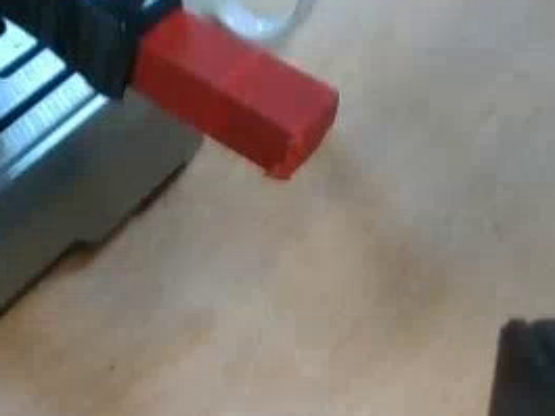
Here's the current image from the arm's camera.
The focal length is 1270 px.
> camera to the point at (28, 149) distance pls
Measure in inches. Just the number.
16.0
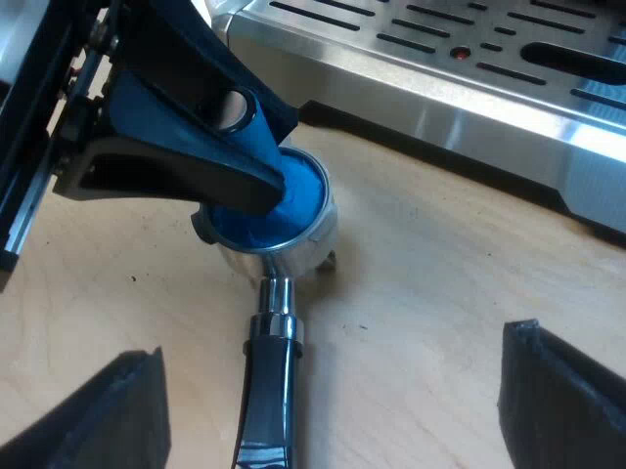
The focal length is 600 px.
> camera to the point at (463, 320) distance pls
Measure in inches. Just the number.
11.2
